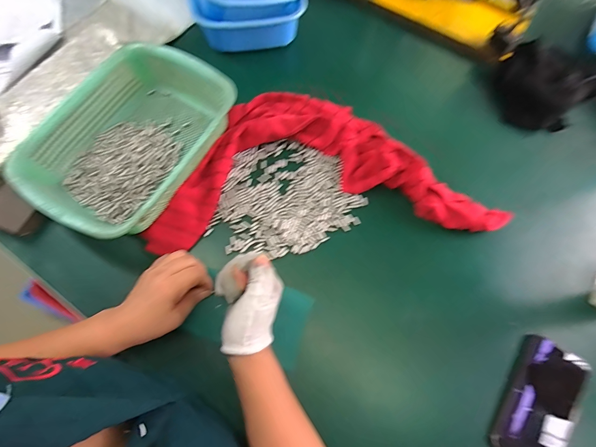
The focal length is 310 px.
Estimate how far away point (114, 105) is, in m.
0.44
